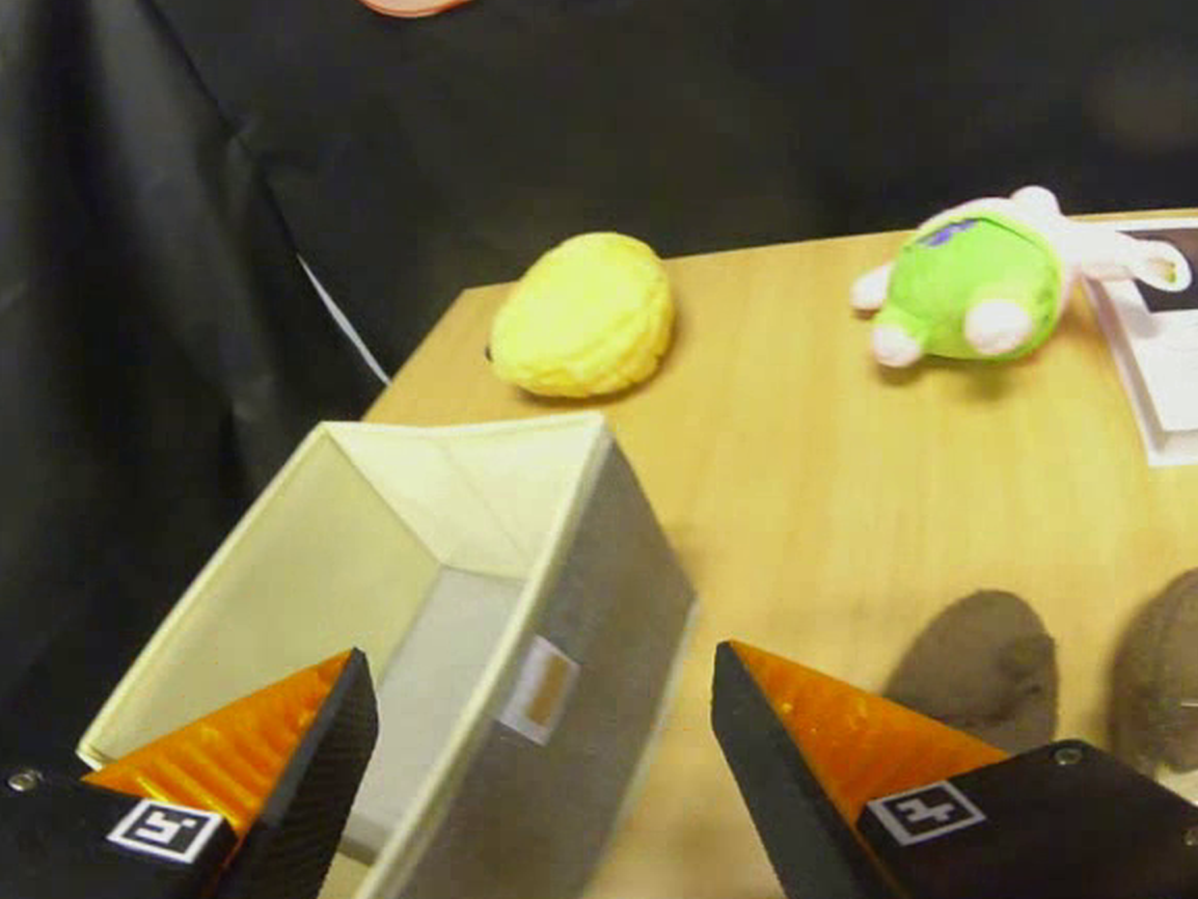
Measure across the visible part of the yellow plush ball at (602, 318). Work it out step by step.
Physical span ~ 15.2 cm
Opposite edges: (491, 318), (675, 318)
Span in pixels = 675 - 491 = 184 px
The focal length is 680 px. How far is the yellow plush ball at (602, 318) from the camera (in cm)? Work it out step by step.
Depth = focal length * physical span / span in pixels = 680 * 15.2 / 184 = 56.2 cm
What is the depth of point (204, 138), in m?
0.860
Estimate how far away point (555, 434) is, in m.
0.292
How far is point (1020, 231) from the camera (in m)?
0.335
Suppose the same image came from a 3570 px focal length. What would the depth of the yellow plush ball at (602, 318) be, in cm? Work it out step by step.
Depth = focal length * physical span / span in pixels = 3570 * 15.2 / 184 = 294.9 cm
